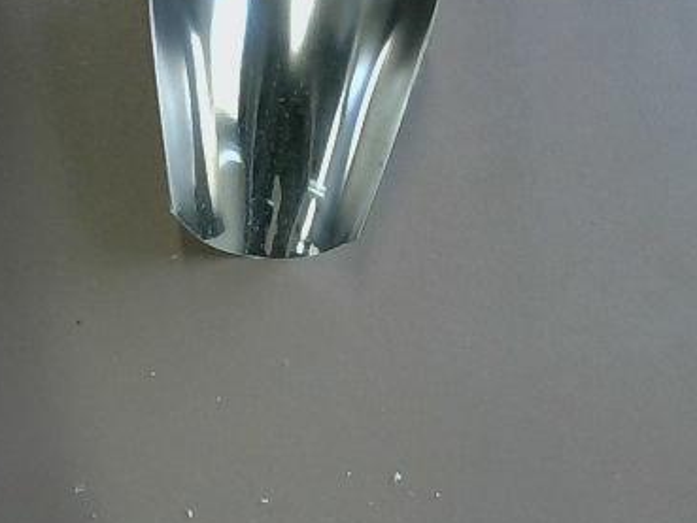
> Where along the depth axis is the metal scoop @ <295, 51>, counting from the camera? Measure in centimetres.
Depth: 31.0 cm.
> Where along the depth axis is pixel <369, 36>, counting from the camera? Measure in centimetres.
Around 31.4 cm.
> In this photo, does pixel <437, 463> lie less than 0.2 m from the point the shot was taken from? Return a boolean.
false
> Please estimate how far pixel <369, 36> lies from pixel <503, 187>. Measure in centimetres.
About 8.1 cm apart.
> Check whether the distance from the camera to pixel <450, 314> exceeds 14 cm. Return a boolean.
true
